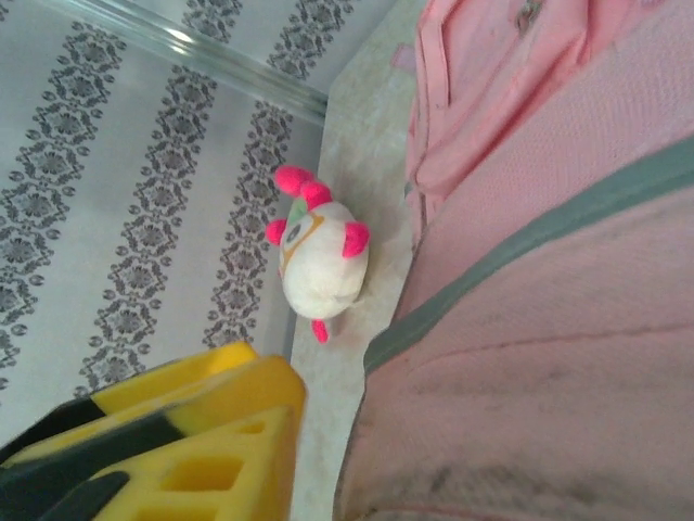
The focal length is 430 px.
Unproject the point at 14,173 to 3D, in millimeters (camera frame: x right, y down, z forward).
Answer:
(-406, -112, 515)

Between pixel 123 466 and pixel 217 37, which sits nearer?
pixel 123 466

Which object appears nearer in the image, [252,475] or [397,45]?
[252,475]

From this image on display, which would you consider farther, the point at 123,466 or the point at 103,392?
the point at 103,392

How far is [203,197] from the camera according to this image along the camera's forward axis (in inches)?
24.74

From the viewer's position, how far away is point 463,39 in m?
0.238

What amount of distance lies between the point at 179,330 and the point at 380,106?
15.26 inches

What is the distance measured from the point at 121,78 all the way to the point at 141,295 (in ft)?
1.035

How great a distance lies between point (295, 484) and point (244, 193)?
0.416 m

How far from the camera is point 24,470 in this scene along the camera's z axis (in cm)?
8.0

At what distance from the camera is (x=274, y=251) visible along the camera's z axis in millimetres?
666

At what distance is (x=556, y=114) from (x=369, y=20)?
1.758ft

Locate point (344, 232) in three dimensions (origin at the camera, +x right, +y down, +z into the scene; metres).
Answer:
(-0.003, -0.030, 0.398)

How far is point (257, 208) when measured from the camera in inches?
26.30

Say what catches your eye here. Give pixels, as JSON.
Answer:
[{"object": "pink fabric", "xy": [543, 327]}]

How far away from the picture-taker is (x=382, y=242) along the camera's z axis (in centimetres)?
42.8

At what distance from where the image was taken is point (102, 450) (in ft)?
0.271

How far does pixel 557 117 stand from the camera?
14.0 cm
